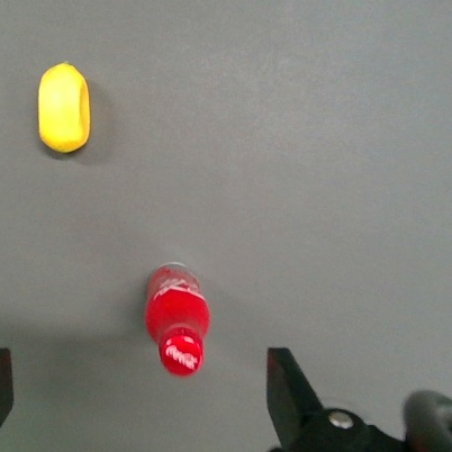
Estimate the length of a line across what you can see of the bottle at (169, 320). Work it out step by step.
True size ≈ 4.8 cm
Opposite edges: (145, 320), (209, 320)
Size in pixels = 209 − 145 = 64 px
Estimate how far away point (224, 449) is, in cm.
46.3
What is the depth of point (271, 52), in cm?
44.4
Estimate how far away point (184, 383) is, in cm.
45.8
